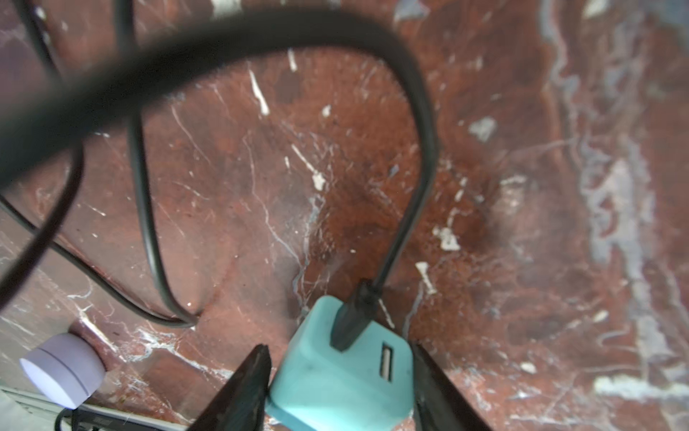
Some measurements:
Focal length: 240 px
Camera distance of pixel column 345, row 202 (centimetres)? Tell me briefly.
Approximately 7.4 centimeters.
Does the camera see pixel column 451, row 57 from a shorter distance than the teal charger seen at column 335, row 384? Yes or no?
Yes.
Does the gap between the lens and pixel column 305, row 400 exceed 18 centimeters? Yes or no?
No.
